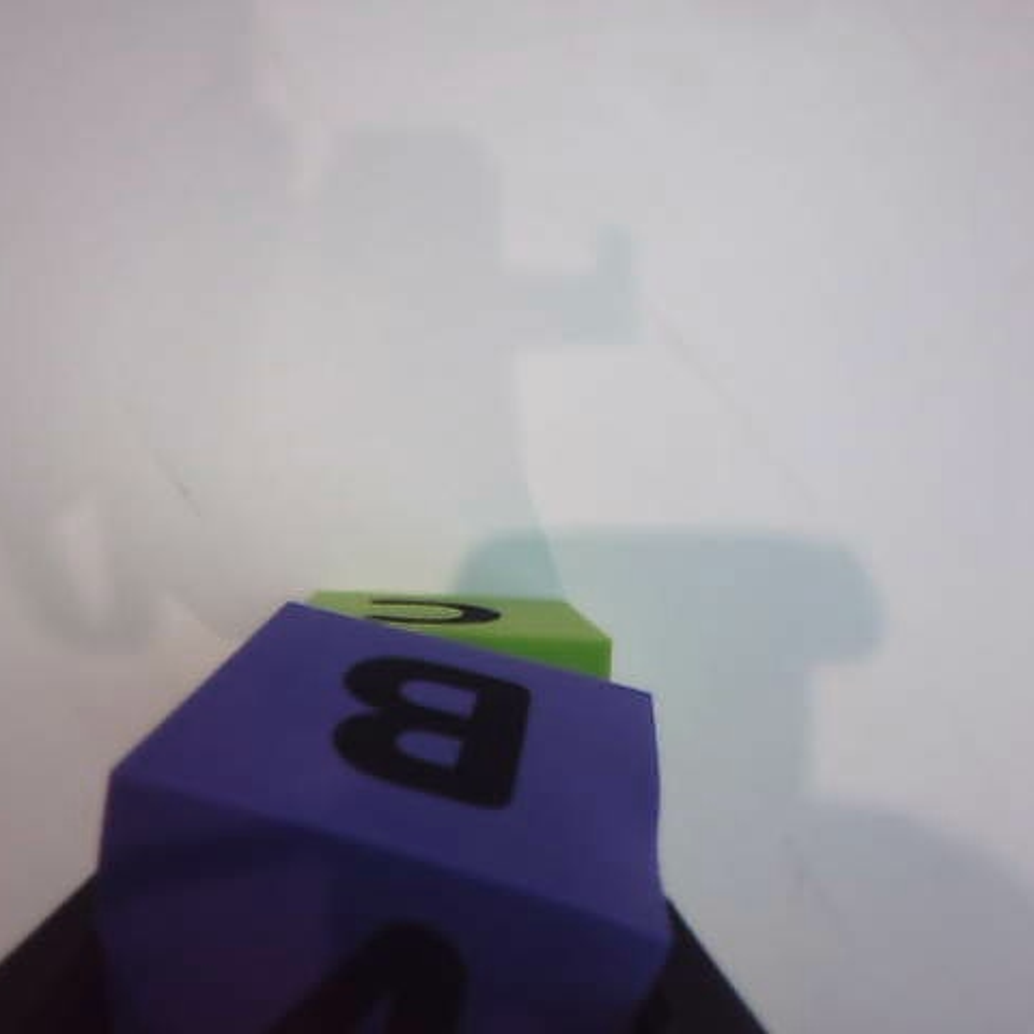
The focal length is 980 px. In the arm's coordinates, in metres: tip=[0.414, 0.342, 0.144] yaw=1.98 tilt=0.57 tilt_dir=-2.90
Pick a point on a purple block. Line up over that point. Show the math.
Purple block: pixel (388, 828)
Going straight down, the gripper lands at: (379, 895)
Offset right in the image ≈ 0.001 m
Offset up in the image ≈ 0.010 m
Image right, in the arm's axes = (cos(yaw), sin(yaw)) = (cos(1.98), sin(1.98)) = (-0.398, 0.917)
Image up, in the arm's axes = (-sin(yaw), cos(yaw)) = (-0.917, -0.398)
Move = offset right × image right + offset up × image up = 0.001 × (-0.398, 0.917) + 0.010 × (-0.917, -0.398) = (-0.010, -0.003) m
Target = tip + move = (0.414, 0.342) + (-0.010, -0.003) = (0.404, 0.339) m
Distance to move = √((-0.010)² + (-0.003)²) = 0.010 m
Already lined up (within 0.02 m)? 0.010 < 0.02, so yes
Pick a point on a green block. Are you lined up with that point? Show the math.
Green block: pixel (537, 630)
Going straight down, the gripper lands at: (379, 895)
Offset right in the image ≈ 0.025 m
Offset up in the image ≈ 0.020 m
Image right, in the arm's axes = (cos(yaw), sin(yaw)) = (cos(1.98), sin(1.98)) = (-0.398, 0.917)
Image up, in the arm's axes = (-sin(yaw), cos(yaw)) = (-0.917, -0.398)
Move = offset right × image right + offset up × image up = 0.025 × (-0.398, 0.917) + 0.020 × (-0.917, -0.398) = (-0.028, 0.015) m
Target = tip + move = (0.414, 0.342) + (-0.028, 0.015) = (0.386, 0.357) m
Distance to move = √((-0.028)² + 0.015²) = 0.032 m
Lined up (within 0.02 m)? 0.032 ≥ 0.02, so no
